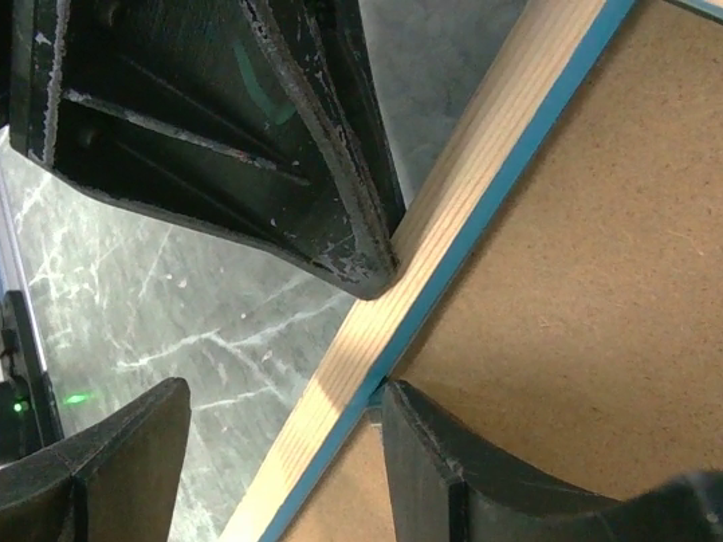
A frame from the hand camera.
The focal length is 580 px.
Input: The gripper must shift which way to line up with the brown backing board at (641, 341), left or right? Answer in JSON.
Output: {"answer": "right"}
